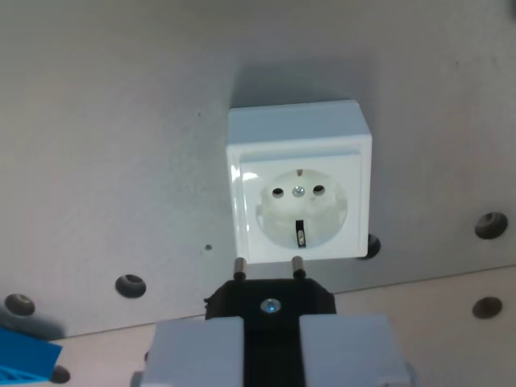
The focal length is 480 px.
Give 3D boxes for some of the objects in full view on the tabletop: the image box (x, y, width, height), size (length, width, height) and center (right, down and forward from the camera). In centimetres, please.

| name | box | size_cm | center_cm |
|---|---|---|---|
| white power socket | [227, 101, 145, 163] | [6.2, 6.2, 4.8] | [1.8, -0.7, 23.3] |

